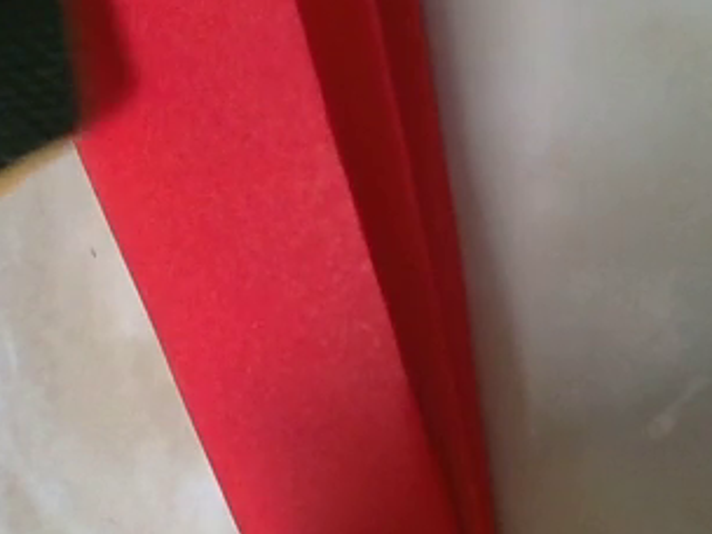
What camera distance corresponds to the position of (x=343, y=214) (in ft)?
0.232

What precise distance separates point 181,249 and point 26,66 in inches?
0.91

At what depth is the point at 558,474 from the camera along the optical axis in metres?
0.068

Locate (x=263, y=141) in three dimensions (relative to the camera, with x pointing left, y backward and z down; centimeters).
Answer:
(0.8, -7.5, -1.0)

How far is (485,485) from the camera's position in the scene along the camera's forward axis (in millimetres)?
71

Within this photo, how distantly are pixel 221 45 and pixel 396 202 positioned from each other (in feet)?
0.066

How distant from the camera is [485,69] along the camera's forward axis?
0.218ft

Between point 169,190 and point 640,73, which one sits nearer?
point 640,73

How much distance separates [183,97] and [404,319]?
2.8cm

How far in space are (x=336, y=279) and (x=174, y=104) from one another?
0.075 ft

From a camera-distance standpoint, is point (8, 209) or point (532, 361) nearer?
point (532, 361)

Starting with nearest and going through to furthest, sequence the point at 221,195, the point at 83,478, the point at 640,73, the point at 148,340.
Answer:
the point at 640,73, the point at 221,195, the point at 148,340, the point at 83,478

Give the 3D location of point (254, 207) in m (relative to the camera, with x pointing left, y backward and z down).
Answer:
(0.009, -0.078, -0.005)

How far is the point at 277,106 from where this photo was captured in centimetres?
7.3

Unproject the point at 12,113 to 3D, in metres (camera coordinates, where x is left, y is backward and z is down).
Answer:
(0.027, -0.071, -0.012)

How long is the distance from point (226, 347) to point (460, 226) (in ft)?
0.091

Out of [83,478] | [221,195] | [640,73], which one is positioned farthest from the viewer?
[83,478]

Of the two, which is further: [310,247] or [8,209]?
[8,209]

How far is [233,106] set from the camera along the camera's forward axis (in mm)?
76

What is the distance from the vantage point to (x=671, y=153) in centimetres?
5.8

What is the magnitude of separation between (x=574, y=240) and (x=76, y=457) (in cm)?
9.4

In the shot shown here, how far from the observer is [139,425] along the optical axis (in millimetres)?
116

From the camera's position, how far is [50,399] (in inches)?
5.38
